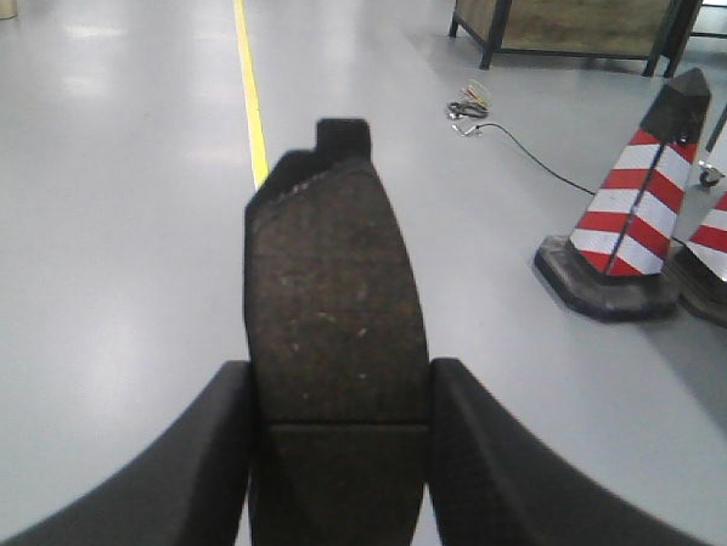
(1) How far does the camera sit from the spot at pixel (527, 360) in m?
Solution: ~1.58 metres
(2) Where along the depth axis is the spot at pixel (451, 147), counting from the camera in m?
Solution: ~2.55 metres
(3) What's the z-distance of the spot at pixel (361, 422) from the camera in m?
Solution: ~0.12 metres
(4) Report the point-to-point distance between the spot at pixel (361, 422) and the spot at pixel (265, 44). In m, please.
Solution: ~3.55 metres
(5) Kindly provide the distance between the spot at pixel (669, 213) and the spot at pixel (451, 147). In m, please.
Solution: ~1.06 metres
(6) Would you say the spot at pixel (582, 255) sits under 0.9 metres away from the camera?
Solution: no
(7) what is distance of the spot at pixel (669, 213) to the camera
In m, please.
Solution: ~1.67 metres
